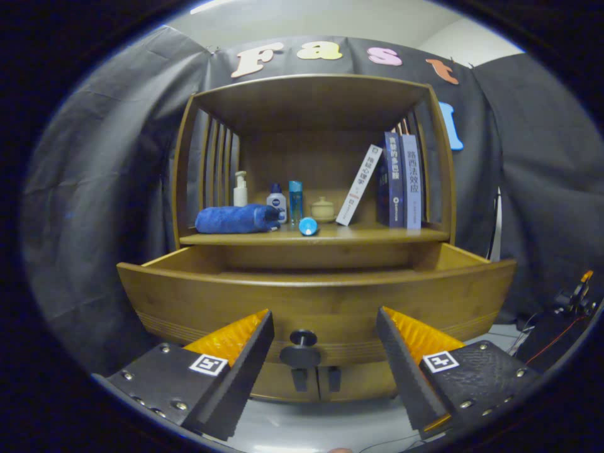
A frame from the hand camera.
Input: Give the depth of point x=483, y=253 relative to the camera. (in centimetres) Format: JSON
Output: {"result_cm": 74.9}
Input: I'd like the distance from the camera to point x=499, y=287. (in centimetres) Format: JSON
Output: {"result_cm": 14.7}
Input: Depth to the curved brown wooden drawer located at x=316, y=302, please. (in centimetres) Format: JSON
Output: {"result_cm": 16.9}
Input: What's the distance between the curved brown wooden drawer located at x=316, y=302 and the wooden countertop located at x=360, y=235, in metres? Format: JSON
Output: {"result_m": 0.225}
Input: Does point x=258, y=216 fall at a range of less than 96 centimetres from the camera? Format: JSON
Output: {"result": true}
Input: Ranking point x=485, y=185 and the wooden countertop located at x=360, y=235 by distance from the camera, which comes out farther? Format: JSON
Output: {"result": "point x=485, y=185"}
